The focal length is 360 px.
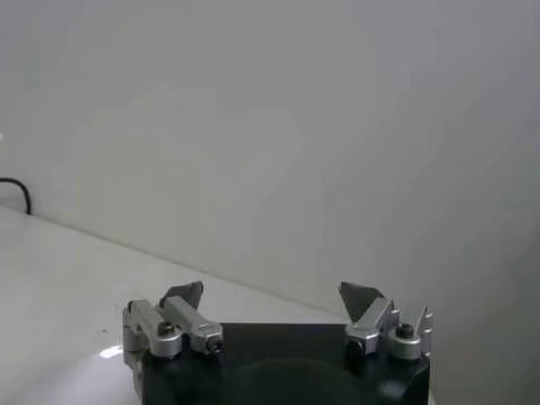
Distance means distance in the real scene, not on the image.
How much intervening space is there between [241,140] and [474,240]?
0.383 m

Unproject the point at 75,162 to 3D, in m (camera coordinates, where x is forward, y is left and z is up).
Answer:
(0.577, 0.318, 0.066)

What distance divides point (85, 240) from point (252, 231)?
26.3 centimetres

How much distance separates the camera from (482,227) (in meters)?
0.551

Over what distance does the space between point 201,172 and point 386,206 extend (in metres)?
0.287

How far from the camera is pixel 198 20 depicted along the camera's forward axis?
0.514 m

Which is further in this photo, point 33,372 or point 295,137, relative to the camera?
point 295,137

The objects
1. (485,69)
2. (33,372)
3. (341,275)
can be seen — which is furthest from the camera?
(341,275)

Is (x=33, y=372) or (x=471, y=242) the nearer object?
(x=33, y=372)

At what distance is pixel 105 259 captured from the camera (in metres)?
0.513

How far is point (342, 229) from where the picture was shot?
568mm

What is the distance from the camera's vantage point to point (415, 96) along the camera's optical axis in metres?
0.512

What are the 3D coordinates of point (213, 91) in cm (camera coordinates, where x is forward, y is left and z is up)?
(53.5, 8.4, 16.3)

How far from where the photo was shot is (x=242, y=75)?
1.722ft

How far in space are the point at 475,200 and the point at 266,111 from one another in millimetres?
333

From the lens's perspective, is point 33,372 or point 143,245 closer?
point 33,372

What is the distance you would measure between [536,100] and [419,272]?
0.937 feet

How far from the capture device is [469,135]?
519mm

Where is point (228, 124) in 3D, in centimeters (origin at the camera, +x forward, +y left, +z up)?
(54.3, 6.3, 11.6)

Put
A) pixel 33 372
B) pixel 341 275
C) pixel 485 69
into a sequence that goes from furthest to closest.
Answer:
pixel 341 275 > pixel 485 69 > pixel 33 372

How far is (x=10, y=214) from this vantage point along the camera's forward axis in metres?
0.574

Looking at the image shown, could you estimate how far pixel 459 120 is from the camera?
0.515m

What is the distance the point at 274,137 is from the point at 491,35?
1.024 ft
